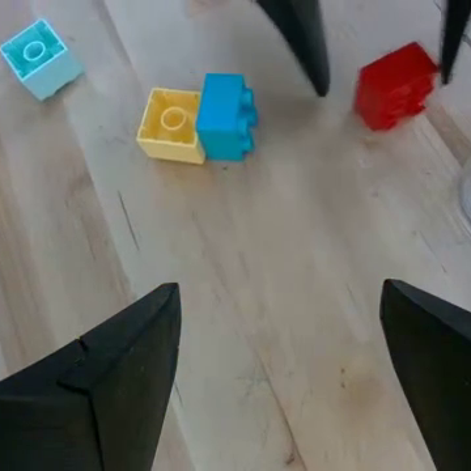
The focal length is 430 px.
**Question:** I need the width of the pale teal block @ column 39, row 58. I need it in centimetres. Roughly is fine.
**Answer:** 3 cm

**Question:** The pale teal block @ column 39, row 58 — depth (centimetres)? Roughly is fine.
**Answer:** 24 cm

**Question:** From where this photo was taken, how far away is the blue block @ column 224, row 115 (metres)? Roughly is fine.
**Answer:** 0.20 m

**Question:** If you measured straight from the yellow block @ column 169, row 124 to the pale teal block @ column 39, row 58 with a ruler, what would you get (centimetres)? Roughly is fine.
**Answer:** 9 cm

